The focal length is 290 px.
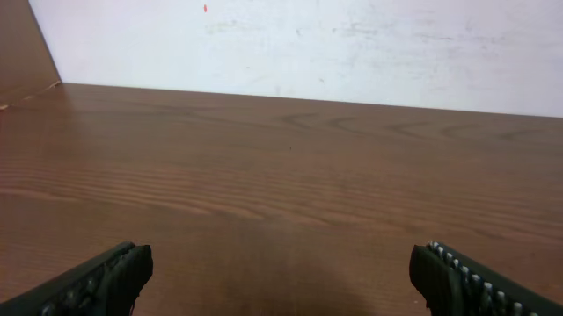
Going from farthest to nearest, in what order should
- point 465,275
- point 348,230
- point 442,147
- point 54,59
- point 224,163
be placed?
point 54,59, point 442,147, point 224,163, point 348,230, point 465,275

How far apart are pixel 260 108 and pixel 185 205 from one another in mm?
283

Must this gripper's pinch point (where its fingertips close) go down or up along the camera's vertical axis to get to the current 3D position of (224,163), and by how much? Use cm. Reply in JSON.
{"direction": "up", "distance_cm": 2.6}

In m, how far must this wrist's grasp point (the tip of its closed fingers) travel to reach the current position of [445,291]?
0.048

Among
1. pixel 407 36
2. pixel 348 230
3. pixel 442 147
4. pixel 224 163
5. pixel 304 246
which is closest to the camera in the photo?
pixel 304 246

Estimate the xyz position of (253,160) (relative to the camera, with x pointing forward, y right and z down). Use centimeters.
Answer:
(42.2, -4.4, 0.3)

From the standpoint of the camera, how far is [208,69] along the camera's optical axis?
592mm

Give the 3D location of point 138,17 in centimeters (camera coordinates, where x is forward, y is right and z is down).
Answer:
(54.7, -28.1, -27.2)

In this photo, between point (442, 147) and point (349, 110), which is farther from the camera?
point (349, 110)

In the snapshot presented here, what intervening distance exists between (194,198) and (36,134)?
0.320m

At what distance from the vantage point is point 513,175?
41.6cm

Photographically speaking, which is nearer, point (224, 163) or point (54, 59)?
point (224, 163)

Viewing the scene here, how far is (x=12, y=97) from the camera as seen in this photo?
53.6cm

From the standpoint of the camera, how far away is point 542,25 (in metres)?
0.498

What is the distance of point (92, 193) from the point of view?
0.350 m

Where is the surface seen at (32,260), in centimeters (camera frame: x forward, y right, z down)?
(27.1, -24.0, 9.8)

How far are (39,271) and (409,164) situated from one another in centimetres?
45.8

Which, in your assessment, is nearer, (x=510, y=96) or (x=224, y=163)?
(x=224, y=163)

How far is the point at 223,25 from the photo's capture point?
1.779 ft

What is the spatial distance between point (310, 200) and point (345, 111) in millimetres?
274

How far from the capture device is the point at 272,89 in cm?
60.4

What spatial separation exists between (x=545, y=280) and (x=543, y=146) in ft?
1.071

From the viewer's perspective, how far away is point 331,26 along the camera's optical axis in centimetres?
52.8

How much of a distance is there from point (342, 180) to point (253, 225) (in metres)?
0.142

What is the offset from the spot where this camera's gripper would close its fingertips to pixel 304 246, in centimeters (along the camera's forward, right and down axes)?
(20.3, 2.3, 5.8)

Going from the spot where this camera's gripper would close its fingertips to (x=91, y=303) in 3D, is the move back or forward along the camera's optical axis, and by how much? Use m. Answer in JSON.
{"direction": "back", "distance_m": 0.030}

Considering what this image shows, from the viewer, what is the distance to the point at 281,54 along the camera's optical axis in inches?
22.19
